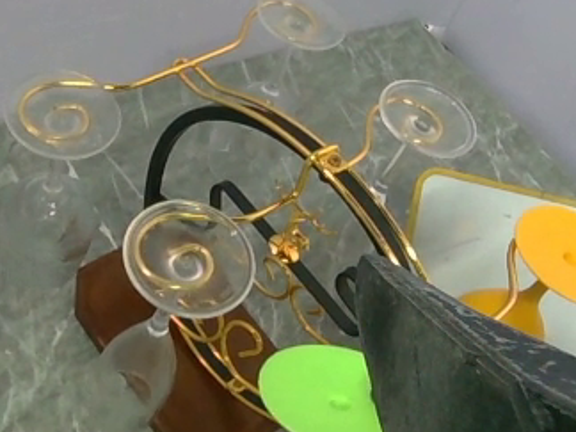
How much distance separates the camera from point (406, 116) in meters?
Answer:
0.497 m.
Depth-wise, which is further back, point (182, 102) or point (136, 431)?
Answer:
Point (182, 102).
depth from camera for point (313, 116)
Measure in meters.
Answer:
0.863 m.
how far point (406, 116) from point (182, 102)
Measure in meters.
Answer:
0.372 m.
Range to point (109, 198) in meters?
Answer:
0.690 m.
